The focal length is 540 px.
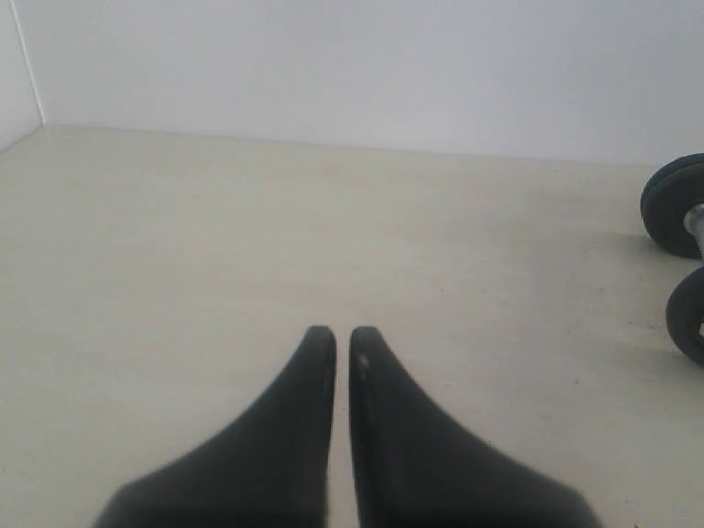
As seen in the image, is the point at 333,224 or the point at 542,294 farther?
the point at 333,224

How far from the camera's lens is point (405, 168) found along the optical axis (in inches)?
24.41

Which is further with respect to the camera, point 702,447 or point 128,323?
point 128,323

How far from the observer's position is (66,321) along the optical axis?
382 mm

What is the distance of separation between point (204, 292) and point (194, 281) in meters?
0.02

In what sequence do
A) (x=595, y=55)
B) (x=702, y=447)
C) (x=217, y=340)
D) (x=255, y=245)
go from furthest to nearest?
(x=595, y=55), (x=255, y=245), (x=217, y=340), (x=702, y=447)

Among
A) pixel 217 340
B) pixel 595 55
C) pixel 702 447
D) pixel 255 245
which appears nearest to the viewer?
pixel 702 447

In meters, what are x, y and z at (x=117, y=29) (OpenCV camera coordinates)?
(-0.271, -0.245, 0.637)

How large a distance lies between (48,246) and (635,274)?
49.0cm

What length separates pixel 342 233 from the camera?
492 mm

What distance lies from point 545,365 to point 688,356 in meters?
0.09

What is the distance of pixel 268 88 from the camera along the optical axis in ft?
2.14

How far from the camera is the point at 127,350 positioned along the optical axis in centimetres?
35.8

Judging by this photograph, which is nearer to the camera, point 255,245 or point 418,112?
point 255,245

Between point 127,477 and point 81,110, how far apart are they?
55.4 centimetres

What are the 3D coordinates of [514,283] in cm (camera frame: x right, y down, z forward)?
(13.2, 3.5, 43.5)

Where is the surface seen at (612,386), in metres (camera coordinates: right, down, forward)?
(0.164, 0.092, 0.342)

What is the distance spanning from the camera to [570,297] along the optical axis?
0.42 meters

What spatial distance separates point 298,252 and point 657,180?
0.999 feet

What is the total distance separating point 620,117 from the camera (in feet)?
2.06

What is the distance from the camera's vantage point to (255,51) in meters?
0.63

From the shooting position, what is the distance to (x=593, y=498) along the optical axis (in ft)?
0.91

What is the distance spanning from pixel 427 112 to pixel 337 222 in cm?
21.9
